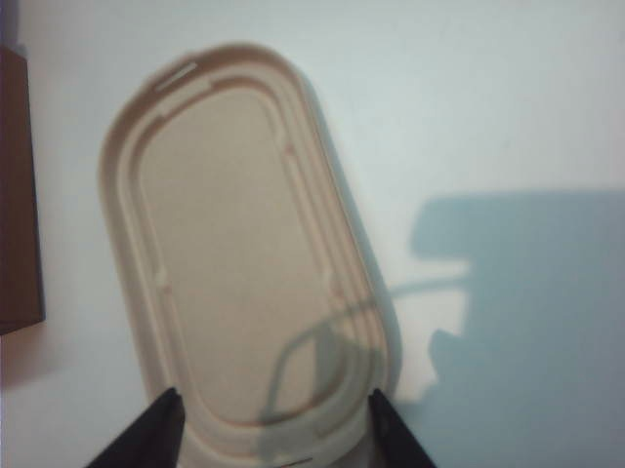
Input: Distance from the jaw tips to the box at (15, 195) along the approach axis in m?
Output: 0.176
Input: Give the straight-line distance between the lid and the tool tip. (Unit: m)
Output: 0.121
Input: Estimate the left/right move needed to align the gripper with the box. (Unit: m)
Output: left 0.178
